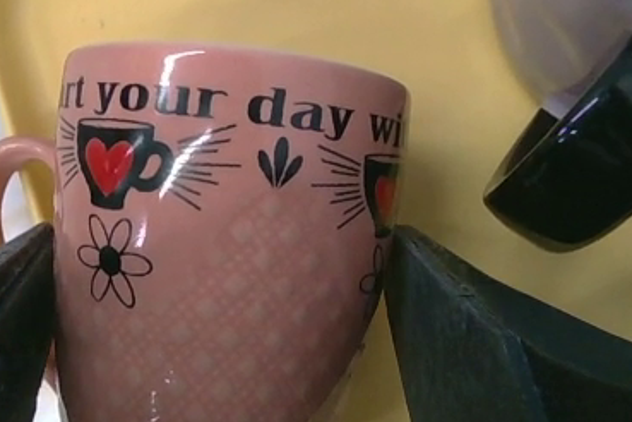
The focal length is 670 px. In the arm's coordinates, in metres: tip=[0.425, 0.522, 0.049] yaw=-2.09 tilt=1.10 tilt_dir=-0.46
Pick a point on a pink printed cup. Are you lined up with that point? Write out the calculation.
Pink printed cup: at (228, 175)
Spot straight below the gripper: (224, 234)
Offset right in the image ≈ 0.005 m
Offset up in the image ≈ 0.005 m
Image right, in the arm's axes = (cos(yaw), sin(yaw)) = (cos(-2.09), sin(-2.09)) = (-0.496, -0.868)
Image up, in the arm's axes = (-sin(yaw), cos(yaw)) = (0.868, -0.496)
Move = offset right × image right + offset up × image up = 0.005 × (-0.496, -0.868) + 0.005 × (0.868, -0.496) = (0.002, -0.007) m
Goal = tip + move = (0.425, 0.522) + (0.002, -0.007) = (0.427, 0.515) m
Length of the move = √(0.002² + (-0.007)²) = 0.007 m
Lined up (within 0.02 m)? 0.007 < 0.02, so yes
